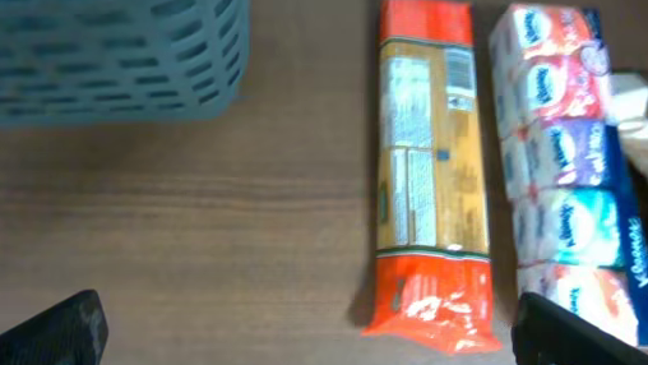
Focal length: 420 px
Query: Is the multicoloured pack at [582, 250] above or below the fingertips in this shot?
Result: Above.
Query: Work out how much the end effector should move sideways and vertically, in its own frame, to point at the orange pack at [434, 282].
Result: 8.6 centimeters to the right and 12.5 centimeters down.
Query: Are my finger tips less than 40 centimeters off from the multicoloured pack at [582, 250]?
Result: Yes.
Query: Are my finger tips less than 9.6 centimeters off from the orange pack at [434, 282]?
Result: No.
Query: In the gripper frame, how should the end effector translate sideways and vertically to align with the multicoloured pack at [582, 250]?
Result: 18.0 centimeters to the right and 9.7 centimeters down.
